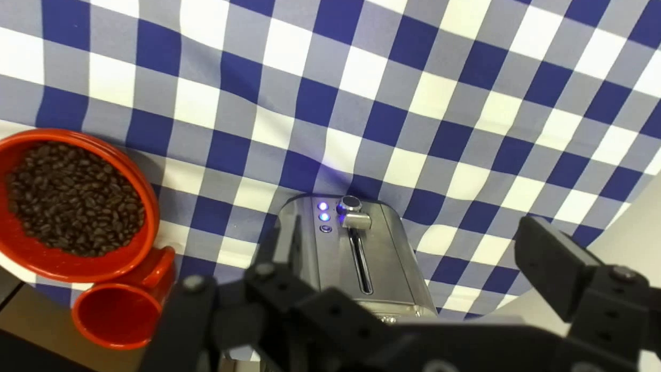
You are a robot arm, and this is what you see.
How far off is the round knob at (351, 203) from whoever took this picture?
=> The z-distance from the camera to the round knob at (351, 203) is 40.3 centimeters.
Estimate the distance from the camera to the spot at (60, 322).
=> The camera is separated from the spot at (60, 322) by 76.1 centimeters.
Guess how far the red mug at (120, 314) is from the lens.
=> The distance between the lens and the red mug at (120, 314) is 45.3 centimeters.
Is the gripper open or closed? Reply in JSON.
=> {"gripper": "open"}
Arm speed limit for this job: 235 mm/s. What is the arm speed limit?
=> 235 mm/s
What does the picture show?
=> A silver toaster, a red bowl of coffee beans and a red mug around a blue and white checked cloth, with black gripper parts in the foreground.
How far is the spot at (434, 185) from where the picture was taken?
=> The camera depth at the spot at (434, 185) is 46.2 centimeters.
